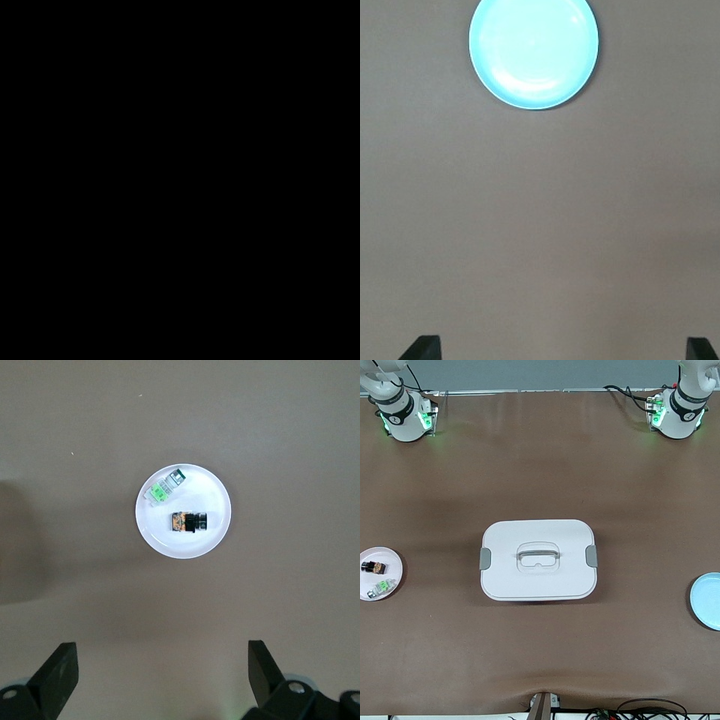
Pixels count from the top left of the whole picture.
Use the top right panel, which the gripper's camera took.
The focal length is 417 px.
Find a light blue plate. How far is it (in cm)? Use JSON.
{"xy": [534, 41], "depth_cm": 59.8}
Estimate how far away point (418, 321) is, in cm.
69.3
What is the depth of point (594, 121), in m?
0.622
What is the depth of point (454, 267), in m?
0.673
